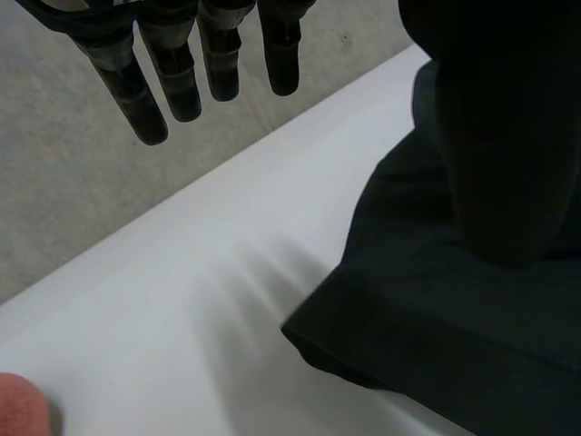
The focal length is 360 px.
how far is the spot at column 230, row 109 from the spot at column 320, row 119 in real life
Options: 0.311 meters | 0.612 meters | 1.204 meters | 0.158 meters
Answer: 0.158 meters
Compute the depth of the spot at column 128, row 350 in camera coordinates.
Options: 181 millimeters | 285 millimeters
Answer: 285 millimeters
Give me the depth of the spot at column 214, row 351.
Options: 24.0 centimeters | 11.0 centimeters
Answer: 24.0 centimeters
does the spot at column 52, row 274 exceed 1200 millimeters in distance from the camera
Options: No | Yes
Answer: No
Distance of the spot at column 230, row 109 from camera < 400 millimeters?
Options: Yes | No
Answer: No
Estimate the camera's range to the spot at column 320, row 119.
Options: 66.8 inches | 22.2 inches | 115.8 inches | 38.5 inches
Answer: 22.2 inches
